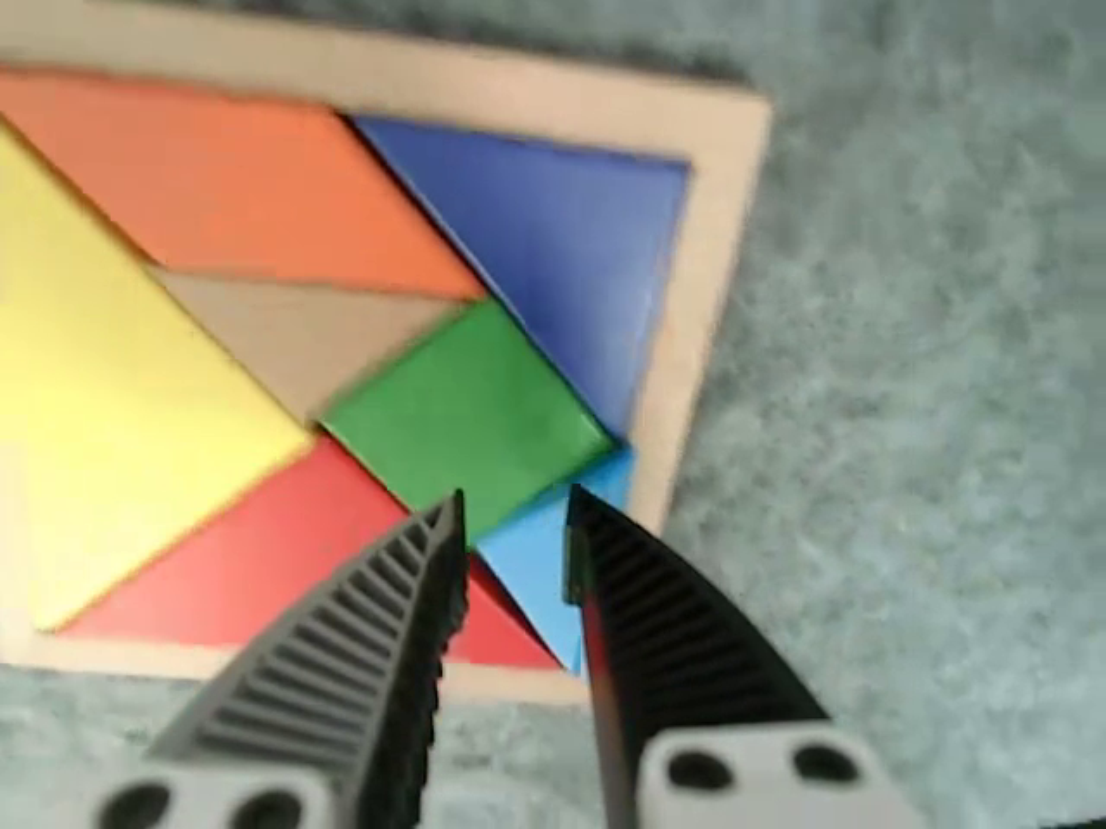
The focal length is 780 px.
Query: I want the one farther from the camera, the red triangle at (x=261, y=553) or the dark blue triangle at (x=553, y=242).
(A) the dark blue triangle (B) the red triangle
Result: (B)
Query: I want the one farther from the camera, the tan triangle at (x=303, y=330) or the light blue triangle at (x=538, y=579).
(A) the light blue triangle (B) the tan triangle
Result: (A)
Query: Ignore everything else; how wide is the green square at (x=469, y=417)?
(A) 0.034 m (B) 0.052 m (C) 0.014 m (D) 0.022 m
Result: (A)
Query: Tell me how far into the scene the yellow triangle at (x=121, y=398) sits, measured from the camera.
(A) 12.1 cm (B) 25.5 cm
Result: (A)
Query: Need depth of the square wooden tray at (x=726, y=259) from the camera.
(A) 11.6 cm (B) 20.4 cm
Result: (A)
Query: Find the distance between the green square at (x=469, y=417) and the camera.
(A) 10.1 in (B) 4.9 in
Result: (B)
